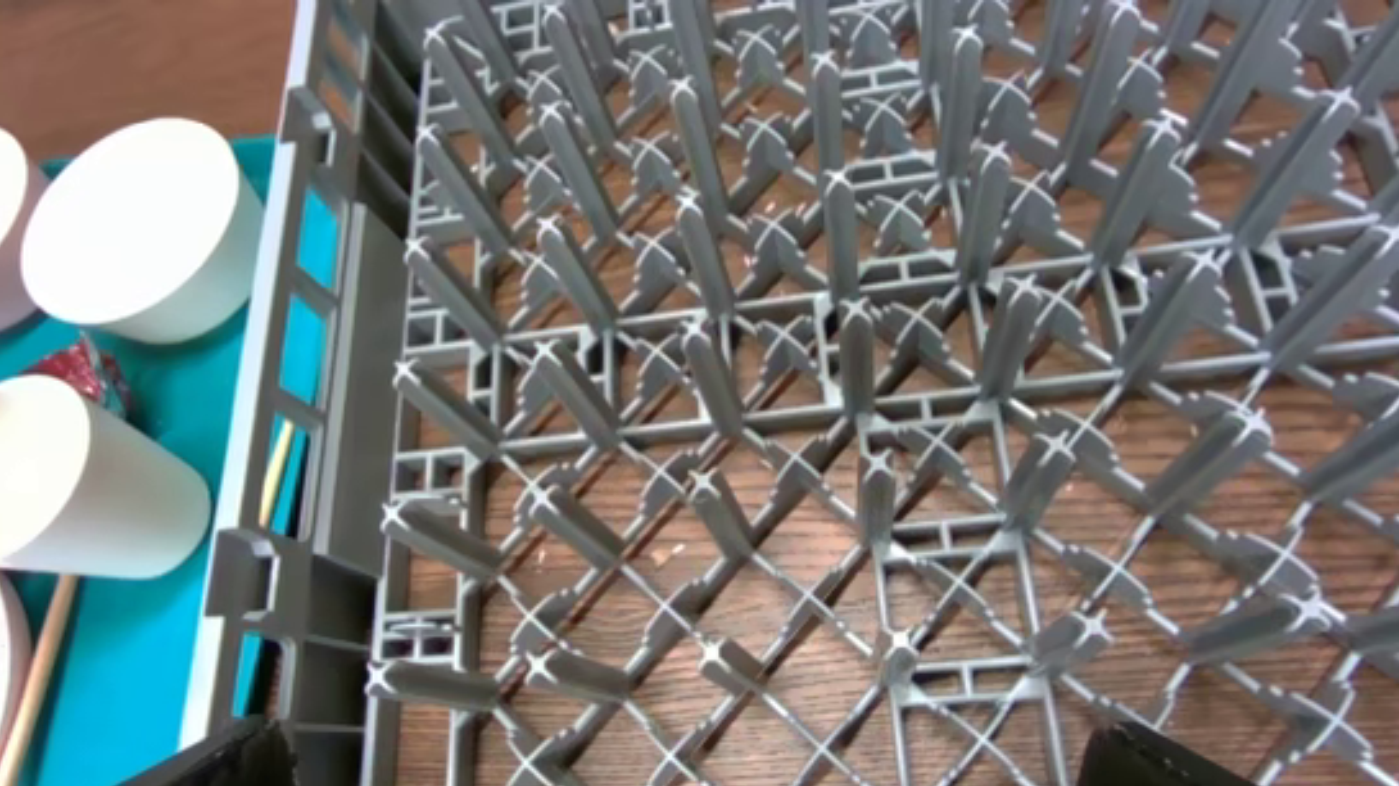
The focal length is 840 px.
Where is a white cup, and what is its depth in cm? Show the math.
Position in the image: (55, 491)
Edges: (51, 571), (77, 393)
Size in the image = sqrt((77 - 51)^2 + (571 - 393)^2) = 180 px
Real size: about 7.2 cm
Distance from the camera = focal length * real size / size in the image = 840 * 7.2 / 180 = 33.6 cm
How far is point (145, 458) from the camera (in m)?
0.350
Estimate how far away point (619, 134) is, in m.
0.417
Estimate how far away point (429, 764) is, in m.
0.333
